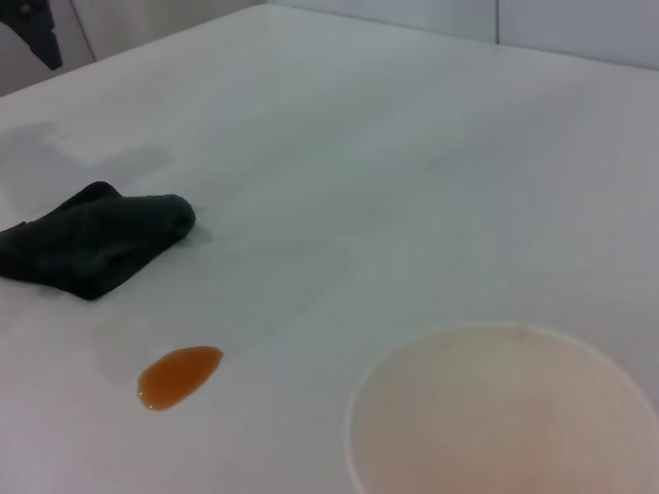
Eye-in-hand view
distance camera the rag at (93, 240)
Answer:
I'd estimate 37 centimetres.
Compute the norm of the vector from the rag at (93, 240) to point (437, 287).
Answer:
Roughly 20 centimetres.
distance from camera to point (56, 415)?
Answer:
Close to 29 centimetres.
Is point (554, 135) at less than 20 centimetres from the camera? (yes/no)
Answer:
no
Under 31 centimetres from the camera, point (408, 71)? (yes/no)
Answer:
no
